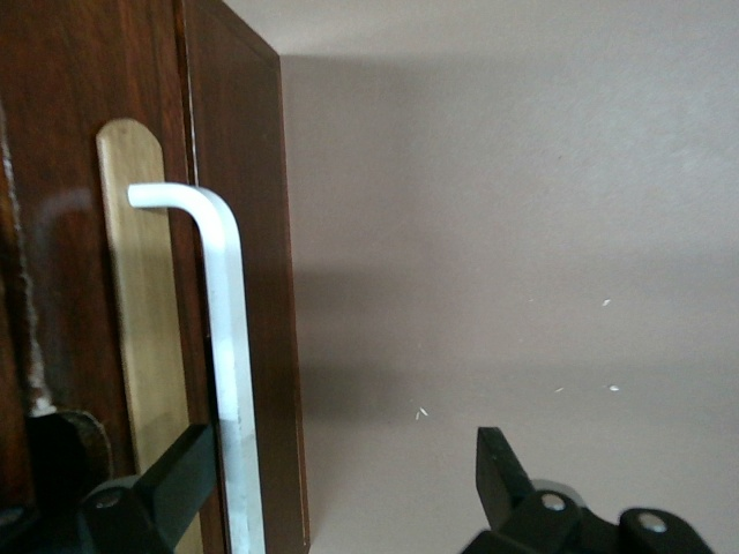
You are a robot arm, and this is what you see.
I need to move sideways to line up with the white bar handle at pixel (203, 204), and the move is 42 mm to the left.
